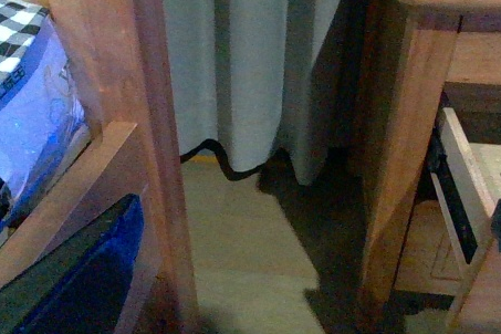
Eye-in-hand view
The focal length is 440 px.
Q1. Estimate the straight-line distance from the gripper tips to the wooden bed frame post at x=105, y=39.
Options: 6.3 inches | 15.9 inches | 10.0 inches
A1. 10.0 inches

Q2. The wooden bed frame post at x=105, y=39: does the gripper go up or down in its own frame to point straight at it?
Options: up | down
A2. down

